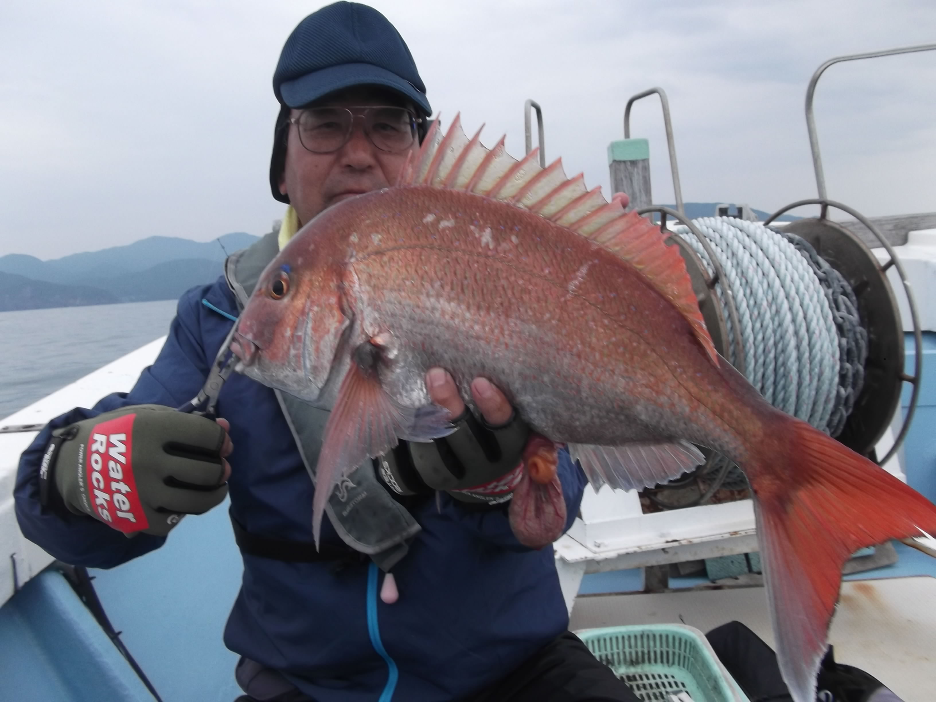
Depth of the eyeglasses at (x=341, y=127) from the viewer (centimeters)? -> 71.8 centimeters
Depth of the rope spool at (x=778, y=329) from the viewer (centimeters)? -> 87.6 centimeters
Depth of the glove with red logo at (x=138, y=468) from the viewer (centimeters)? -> 56.3 centimeters
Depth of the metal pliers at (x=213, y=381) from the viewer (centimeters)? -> 58.7 centimeters
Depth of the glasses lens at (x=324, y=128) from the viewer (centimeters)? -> 71.7 centimeters
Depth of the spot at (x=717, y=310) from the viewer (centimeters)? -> 87.0 centimeters
